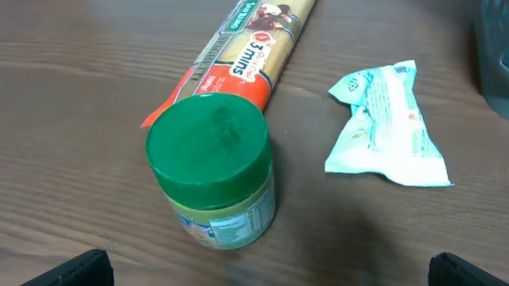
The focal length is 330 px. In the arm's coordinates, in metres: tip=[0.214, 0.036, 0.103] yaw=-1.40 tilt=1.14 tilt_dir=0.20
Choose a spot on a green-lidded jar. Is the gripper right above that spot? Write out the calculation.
Green-lidded jar: pixel (208, 139)
Going straight down, the gripper lands: below the picture
Error right in the picture ≈ -0.033 m
Error up in the picture ≈ 0.080 m
Picture right, in the arm's axes = (cos(yaw), sin(yaw)) = (cos(-1.40), sin(-1.40)) = (0.170, -0.985)
Picture up, in the arm's axes = (-sin(yaw), cos(yaw)) = (0.985, 0.170)
Move = error right × picture right + error up × picture up = -0.033 × (0.170, -0.985) + 0.080 × (0.985, 0.170) = (0.073, 0.046) m
Goal = tip + move = (0.214, 0.036) + (0.073, 0.046) = (0.287, 0.082) m
Length of the move = √(0.073² + 0.046²) = 0.086 m
Lined up (within 0.02 m)? 0.086 ≥ 0.02, so no
